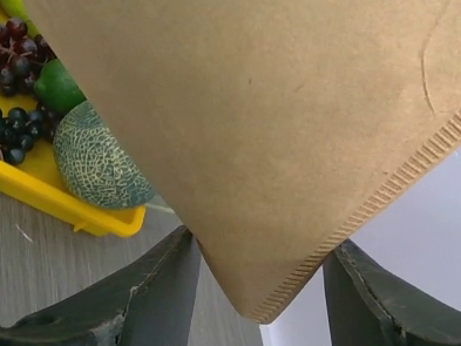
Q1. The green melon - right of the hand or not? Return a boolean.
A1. False

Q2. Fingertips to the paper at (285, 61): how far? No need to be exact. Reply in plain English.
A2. It's 7 centimeters.

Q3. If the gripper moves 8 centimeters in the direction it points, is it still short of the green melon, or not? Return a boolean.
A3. True

